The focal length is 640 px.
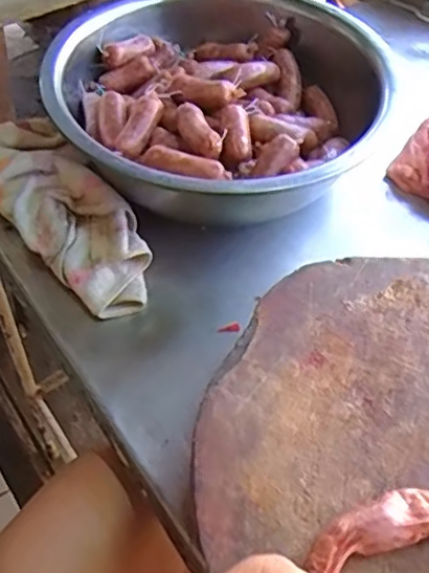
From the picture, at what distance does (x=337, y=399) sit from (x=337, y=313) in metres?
0.074

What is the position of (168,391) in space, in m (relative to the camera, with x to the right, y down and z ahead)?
(-0.040, 0.089, 0.569)

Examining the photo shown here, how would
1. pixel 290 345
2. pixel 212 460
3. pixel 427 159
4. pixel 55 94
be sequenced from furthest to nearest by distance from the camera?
pixel 427 159 → pixel 55 94 → pixel 290 345 → pixel 212 460

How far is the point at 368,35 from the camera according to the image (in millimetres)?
715

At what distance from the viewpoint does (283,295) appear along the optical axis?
52.1cm

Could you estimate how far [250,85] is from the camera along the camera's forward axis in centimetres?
73.8

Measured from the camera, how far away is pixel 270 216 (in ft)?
2.193

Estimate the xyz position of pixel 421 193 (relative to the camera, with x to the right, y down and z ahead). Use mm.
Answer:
(234, -107, 736)

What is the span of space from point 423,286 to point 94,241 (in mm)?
306

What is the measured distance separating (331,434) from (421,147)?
0.412 metres

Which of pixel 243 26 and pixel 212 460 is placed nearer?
pixel 212 460

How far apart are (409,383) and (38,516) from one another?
12.51 inches

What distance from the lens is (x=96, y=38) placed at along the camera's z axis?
0.728m

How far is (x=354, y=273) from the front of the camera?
541 millimetres

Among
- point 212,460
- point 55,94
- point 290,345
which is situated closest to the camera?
point 212,460

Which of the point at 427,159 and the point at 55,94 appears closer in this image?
the point at 55,94

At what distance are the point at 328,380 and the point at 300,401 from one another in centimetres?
2.7

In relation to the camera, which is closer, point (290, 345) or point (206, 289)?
point (290, 345)

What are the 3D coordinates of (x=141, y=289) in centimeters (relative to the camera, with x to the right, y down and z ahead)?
(-7.1, 0.2, 62.5)

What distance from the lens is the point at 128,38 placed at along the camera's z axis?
765mm

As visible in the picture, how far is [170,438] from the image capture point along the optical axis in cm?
54.7

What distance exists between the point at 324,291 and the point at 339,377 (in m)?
0.076

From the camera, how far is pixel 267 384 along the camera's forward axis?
18.64 inches
